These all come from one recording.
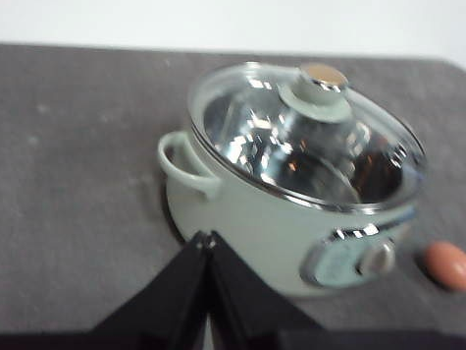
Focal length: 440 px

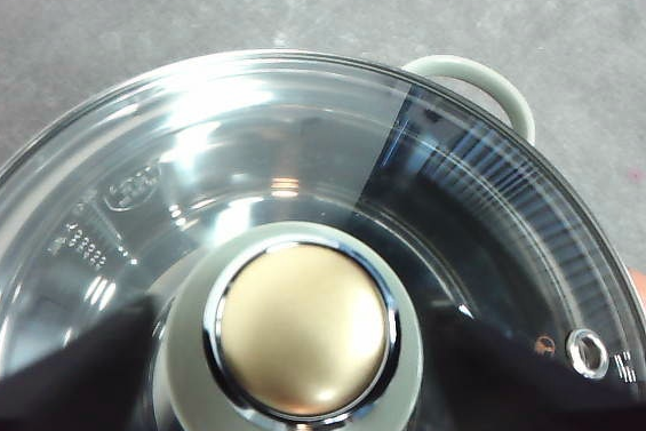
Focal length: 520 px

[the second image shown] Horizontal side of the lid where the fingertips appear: right
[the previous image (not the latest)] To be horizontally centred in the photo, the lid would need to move left.
